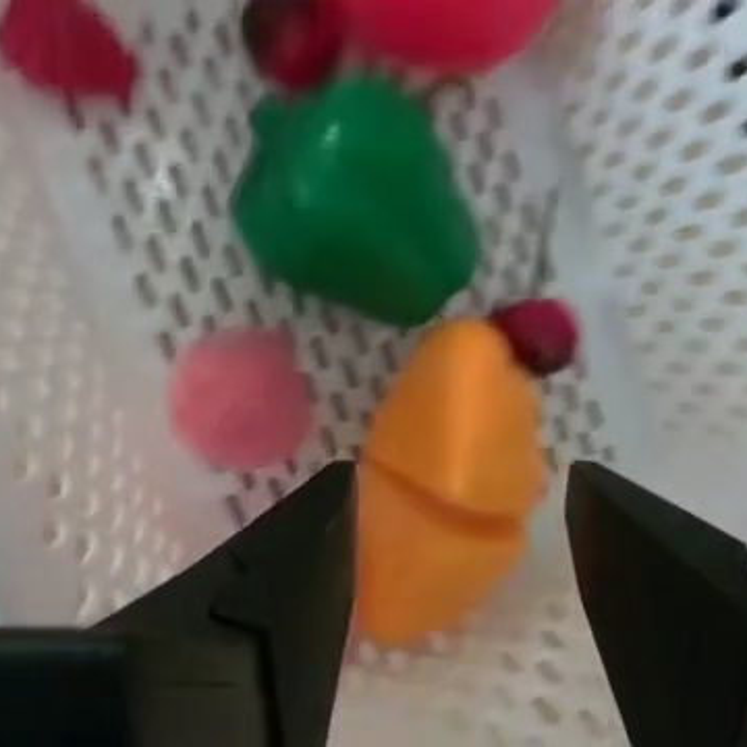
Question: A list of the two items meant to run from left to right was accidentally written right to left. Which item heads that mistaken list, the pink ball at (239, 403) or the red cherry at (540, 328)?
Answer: The red cherry

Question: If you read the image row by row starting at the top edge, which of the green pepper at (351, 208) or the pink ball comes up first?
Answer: The green pepper

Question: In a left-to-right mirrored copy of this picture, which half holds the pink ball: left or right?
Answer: Right

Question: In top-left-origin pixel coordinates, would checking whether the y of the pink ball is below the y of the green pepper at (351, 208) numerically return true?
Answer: No

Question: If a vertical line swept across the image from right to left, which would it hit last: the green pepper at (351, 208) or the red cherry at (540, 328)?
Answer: The green pepper

